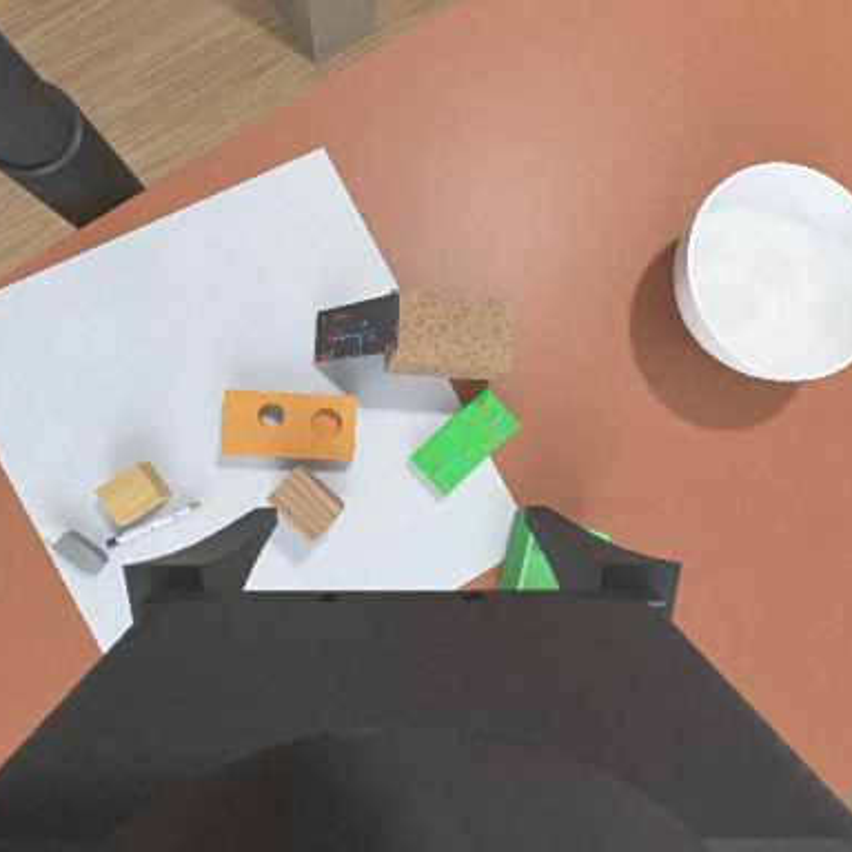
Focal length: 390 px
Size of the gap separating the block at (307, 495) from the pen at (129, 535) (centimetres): 6.1cm
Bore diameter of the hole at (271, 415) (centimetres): 2.4cm
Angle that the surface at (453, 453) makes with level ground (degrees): 0°
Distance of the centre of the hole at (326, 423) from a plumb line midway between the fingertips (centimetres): 6.7cm
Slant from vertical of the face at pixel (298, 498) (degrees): 90°
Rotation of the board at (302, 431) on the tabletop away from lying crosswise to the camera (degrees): 2°
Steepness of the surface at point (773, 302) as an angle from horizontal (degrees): 28°
